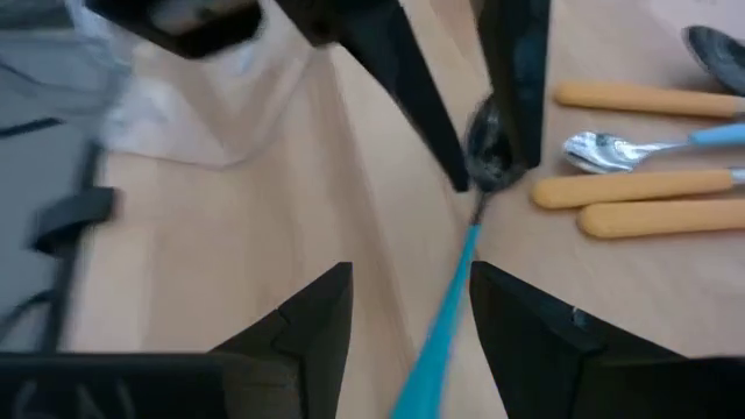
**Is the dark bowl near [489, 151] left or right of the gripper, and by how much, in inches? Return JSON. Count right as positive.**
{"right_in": 2.1}

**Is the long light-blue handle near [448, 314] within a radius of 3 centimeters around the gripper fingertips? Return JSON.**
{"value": false}

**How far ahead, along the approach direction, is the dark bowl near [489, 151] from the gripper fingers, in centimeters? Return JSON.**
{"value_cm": 11.3}

